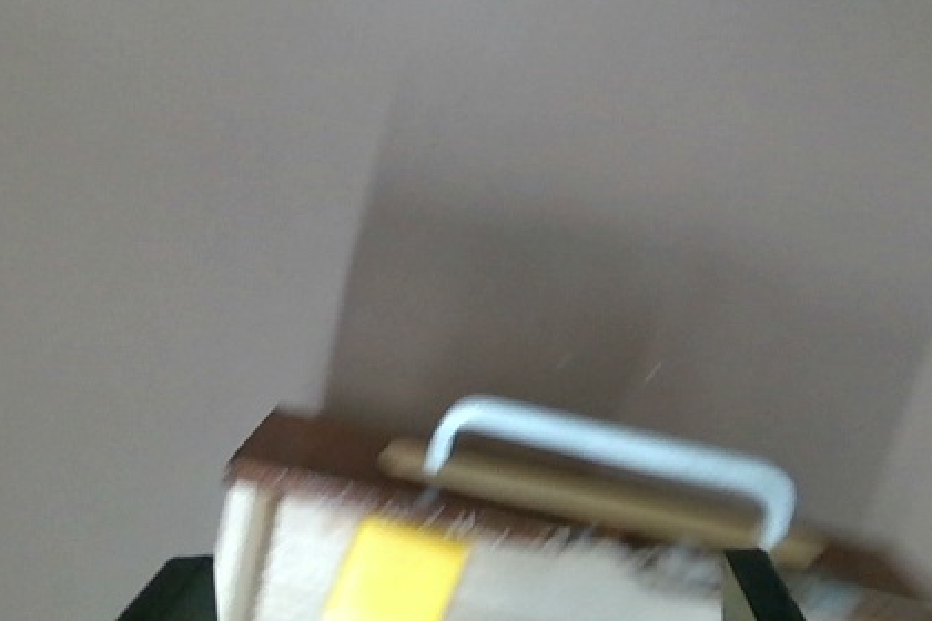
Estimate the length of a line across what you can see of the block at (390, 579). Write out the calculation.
Physical span ≈ 4.9 cm
Endpoints: (341, 562), (450, 600)
Span in the image = √((450 − 341)² + (600 − 562)²) = 115 px
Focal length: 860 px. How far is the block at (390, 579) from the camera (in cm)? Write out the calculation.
Depth = focal length × physical span ÷ span in the image = 860 × 4.9 ÷ 115 = 36.6 cm
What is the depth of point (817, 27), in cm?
47.5
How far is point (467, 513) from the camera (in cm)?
34.7
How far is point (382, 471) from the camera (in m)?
0.368
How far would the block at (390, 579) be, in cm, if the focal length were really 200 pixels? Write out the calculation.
Depth = focal length × physical span ÷ span in the image = 200 × 4.9 ÷ 115 = 8.5 cm
